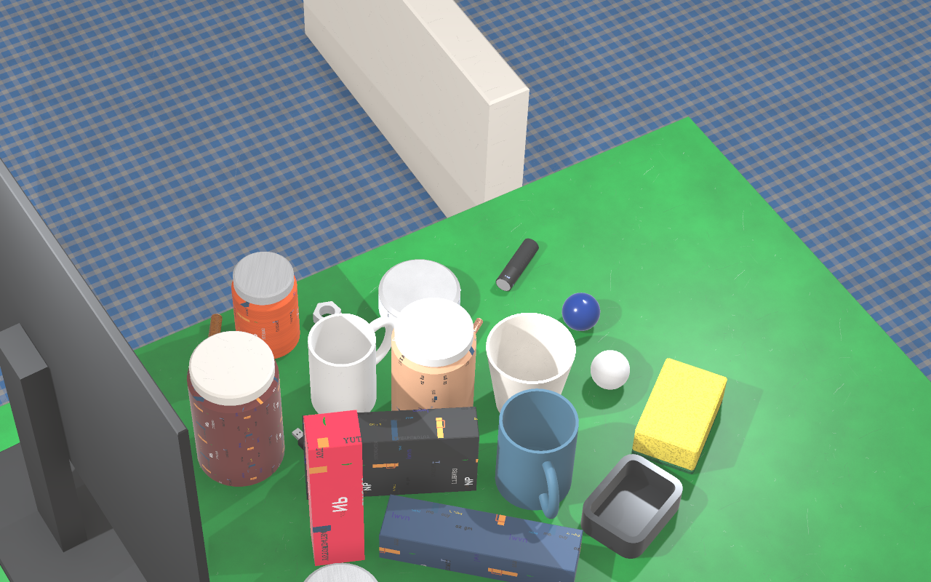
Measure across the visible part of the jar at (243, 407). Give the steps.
Real size ~ 8.3 cm
Edges: (191, 412), (281, 405)
Apparent size = sqrt((281 - 191)**2 + (412 - 405)**2) = 90 px
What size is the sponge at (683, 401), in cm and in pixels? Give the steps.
Real size ~ 10.6 cm
Edges: (659, 463), (698, 367)
Apparent size = sqrt((698 - 659)**2 + (463 - 367)**2) = 104 px
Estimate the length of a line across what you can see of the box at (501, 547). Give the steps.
Real size ~ 18.5 cm
Edges: (382, 525), (577, 561)
Apparent size = sqrt((577 - 382)**2 + (561 - 525)**2) = 198 px
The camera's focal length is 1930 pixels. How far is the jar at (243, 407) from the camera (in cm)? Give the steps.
Distance = focal length * real size / apparent size = 1930 * 8.3 / 90 = 178.0 cm
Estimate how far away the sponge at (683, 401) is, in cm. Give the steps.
Distance = focal length * real size / apparent size = 1930 * 10.6 / 104 = 196.7 cm
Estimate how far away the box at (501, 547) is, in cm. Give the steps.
Distance = focal length * real size / apparent size = 1930 * 18.5 / 198 = 180.3 cm
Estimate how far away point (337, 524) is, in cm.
176.7
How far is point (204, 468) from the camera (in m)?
1.867
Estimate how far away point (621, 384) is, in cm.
194.1
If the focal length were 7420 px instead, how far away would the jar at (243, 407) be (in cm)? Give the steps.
Distance = focal length * real size / apparent size = 7420 * 8.3 / 90 = 684.3 cm
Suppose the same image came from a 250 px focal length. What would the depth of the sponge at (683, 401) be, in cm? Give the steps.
Distance = focal length * real size / apparent size = 250 * 10.6 / 104 = 25.5 cm
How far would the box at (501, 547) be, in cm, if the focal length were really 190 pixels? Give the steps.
Distance = focal length * real size / apparent size = 190 * 18.5 / 198 = 17.8 cm
